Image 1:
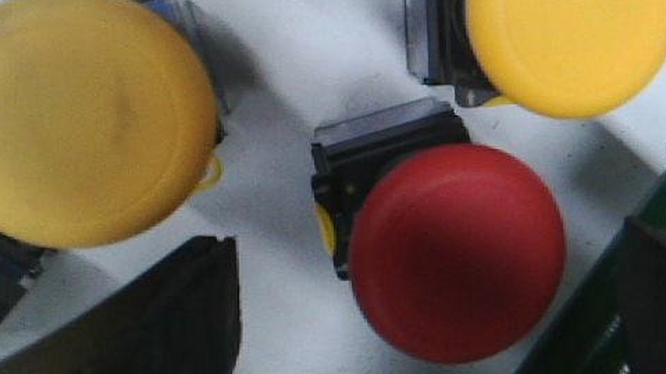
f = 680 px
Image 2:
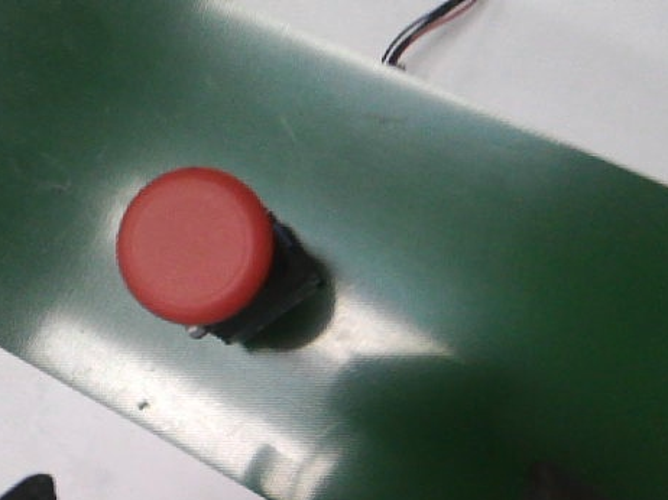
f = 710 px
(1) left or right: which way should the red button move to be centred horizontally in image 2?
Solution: right
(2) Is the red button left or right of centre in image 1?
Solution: right
